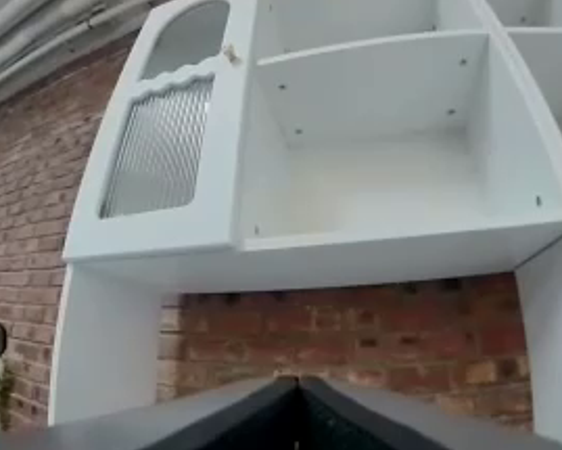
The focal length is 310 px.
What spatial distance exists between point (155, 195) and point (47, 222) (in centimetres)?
85.2

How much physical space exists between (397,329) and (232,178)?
16.08 inches

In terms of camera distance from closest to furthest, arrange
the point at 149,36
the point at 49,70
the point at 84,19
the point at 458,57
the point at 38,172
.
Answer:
the point at 458,57 → the point at 149,36 → the point at 38,172 → the point at 84,19 → the point at 49,70

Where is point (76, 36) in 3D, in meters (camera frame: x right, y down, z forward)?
(-1.106, -0.999, 1.381)

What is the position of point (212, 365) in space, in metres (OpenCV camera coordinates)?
(-0.147, 0.295, 0.628)

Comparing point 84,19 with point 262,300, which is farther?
point 84,19

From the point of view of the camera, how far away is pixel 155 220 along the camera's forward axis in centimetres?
39.7

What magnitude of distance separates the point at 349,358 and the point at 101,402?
0.440 meters

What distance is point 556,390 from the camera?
0.313 meters

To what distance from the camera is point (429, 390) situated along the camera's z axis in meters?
0.493

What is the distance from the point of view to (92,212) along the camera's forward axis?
445 mm

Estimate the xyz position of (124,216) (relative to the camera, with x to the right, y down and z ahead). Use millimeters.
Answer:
(-220, -11, 418)

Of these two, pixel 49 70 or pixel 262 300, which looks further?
pixel 49 70

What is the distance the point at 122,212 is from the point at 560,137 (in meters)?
0.594

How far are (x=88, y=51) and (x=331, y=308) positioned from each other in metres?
1.788

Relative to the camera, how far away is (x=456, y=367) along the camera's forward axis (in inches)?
19.39

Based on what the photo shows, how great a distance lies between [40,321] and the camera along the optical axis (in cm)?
82.1

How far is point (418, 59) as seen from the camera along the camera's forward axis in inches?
17.69

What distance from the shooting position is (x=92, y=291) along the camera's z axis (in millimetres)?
471

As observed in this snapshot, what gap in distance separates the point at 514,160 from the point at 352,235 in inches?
11.42

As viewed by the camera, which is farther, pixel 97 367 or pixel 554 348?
pixel 97 367

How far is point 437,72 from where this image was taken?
18.41 inches

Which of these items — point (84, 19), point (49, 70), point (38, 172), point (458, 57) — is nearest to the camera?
point (458, 57)
